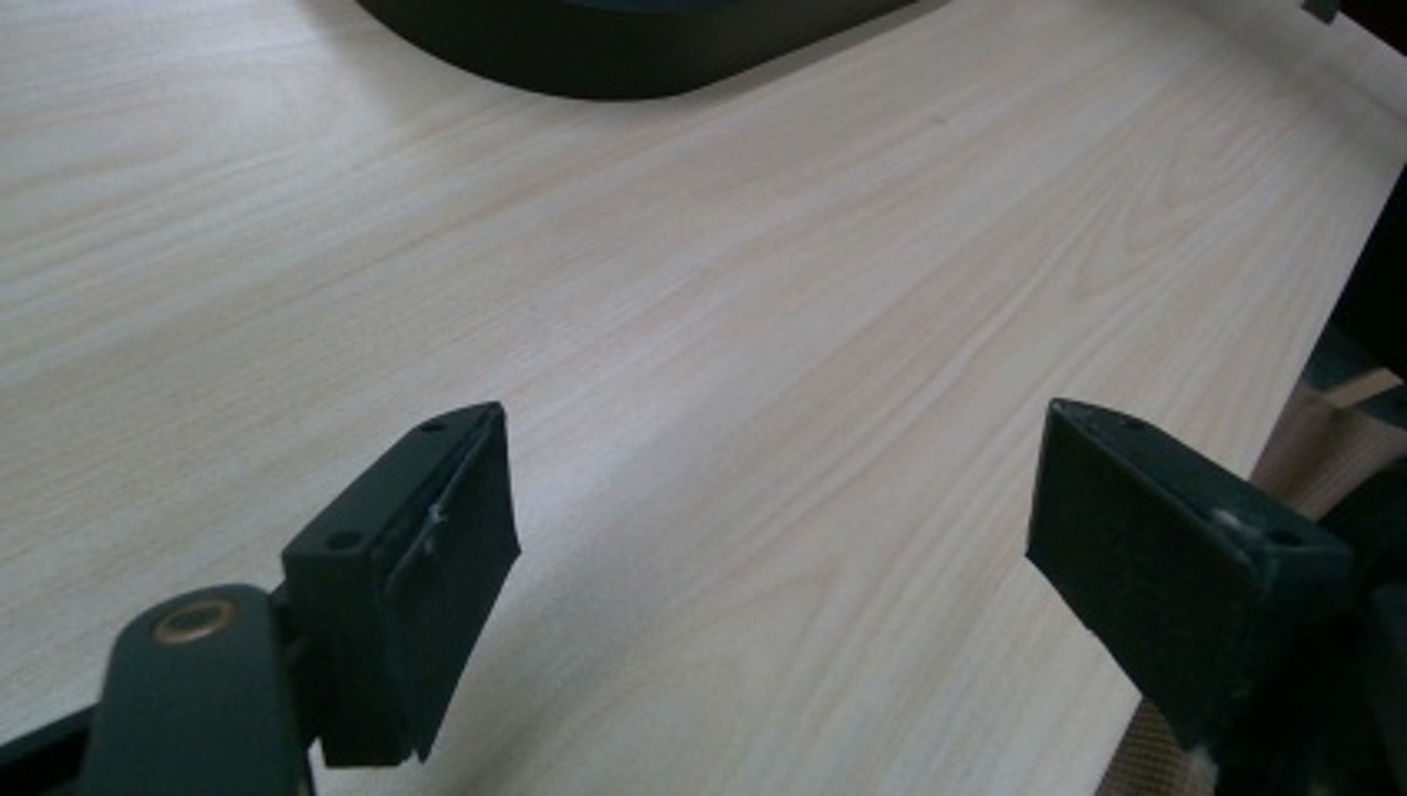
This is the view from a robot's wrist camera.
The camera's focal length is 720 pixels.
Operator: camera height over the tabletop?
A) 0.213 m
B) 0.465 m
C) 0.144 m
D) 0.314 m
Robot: C
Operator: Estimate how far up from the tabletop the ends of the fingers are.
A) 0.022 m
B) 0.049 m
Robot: B
